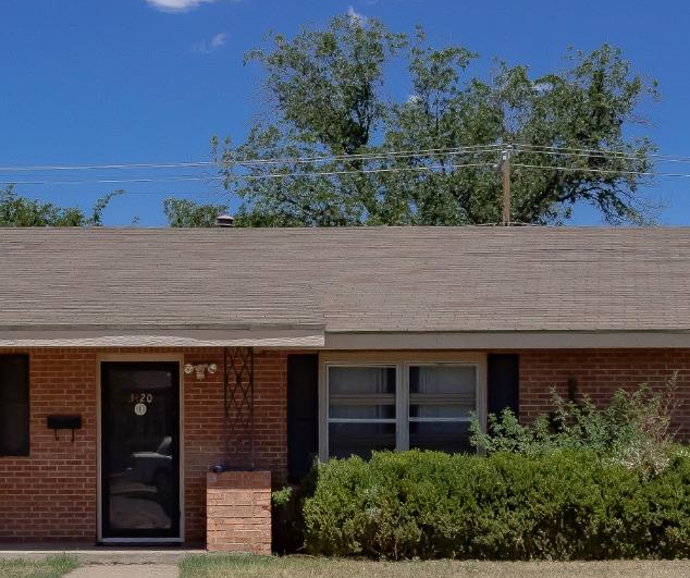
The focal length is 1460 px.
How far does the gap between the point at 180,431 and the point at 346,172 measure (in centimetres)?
2387

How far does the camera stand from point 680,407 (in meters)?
16.3

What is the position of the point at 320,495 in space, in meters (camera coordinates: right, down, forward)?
(-0.24, 2.08, 14.63)

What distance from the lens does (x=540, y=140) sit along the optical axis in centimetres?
3996

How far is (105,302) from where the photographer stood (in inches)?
621

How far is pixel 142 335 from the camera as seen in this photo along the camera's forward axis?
14790 mm

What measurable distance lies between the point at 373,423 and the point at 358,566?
2.69m

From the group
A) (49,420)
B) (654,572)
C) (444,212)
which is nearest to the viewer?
(654,572)

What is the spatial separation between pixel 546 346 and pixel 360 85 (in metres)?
26.3

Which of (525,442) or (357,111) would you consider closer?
(525,442)

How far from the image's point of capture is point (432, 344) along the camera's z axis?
1596cm

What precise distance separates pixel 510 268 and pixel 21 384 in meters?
6.38

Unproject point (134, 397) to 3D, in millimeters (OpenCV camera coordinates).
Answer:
(-2344, 1217, 16364)

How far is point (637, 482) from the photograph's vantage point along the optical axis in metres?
14.6

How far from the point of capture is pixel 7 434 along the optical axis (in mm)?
16173

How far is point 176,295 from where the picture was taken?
1613 cm

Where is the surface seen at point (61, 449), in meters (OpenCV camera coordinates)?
(-3.12, 1.77, 16.22)

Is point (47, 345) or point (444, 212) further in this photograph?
point (444, 212)

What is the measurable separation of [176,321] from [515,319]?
12.6 feet

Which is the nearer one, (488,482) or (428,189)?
(488,482)

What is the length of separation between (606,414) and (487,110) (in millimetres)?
24494

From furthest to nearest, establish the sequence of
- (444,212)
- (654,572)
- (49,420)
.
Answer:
(444,212) > (49,420) > (654,572)

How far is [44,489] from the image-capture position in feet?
53.1
